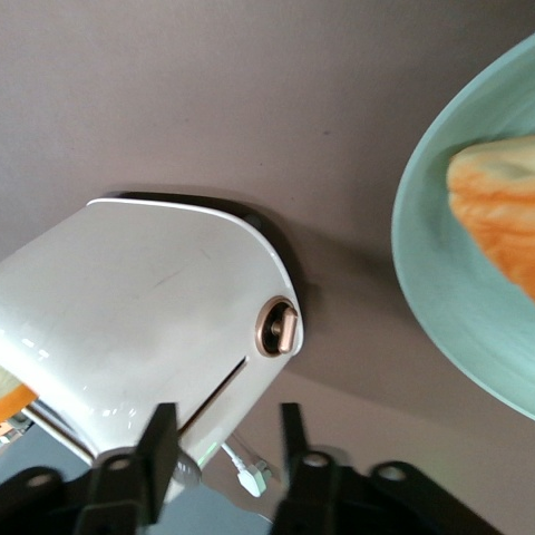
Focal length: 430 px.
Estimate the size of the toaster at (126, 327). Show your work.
Real size ~ 14.8 cm
Edge pixels: (54, 410), (226, 214)
Size in pixels = sqrt((226 - 54)**2 + (410 - 214)**2) = 261 px
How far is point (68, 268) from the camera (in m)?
0.28
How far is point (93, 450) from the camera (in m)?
0.22
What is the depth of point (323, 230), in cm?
26.1
